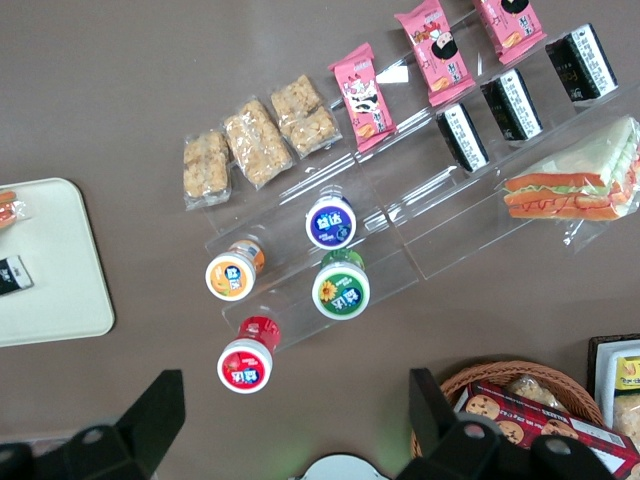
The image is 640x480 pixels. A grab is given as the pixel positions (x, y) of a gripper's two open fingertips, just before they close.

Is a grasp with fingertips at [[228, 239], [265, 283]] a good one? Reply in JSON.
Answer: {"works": true}

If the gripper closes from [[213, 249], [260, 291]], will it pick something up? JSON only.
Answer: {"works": true}

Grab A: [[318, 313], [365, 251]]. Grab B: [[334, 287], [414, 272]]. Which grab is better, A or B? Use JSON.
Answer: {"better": "A", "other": "finger_hits_object"}

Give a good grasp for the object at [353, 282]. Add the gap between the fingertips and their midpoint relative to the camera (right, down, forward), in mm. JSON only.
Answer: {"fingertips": [[305, 280], [376, 285]], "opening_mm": 74, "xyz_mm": [17, 44, 400]}

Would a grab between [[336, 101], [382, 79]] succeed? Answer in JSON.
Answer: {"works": true}

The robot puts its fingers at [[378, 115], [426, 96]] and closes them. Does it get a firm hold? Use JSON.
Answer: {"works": false, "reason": "finger_hits_object"}

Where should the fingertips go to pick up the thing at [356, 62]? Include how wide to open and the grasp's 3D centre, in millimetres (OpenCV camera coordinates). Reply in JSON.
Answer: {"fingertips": [[338, 110], [386, 90]], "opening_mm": 68, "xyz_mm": [51, -188, 515]}

